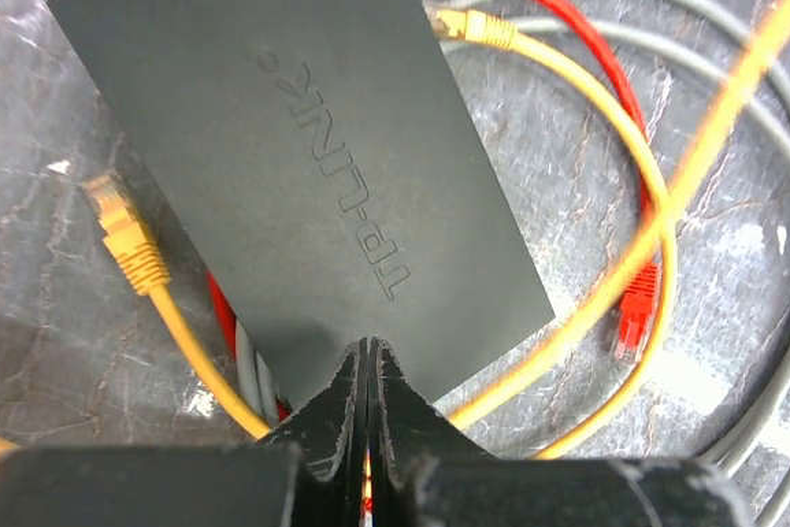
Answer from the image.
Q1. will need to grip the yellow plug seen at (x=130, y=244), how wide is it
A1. Probably around 1.5 cm.

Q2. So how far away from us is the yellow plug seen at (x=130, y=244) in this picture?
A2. Maybe 17.4 cm.

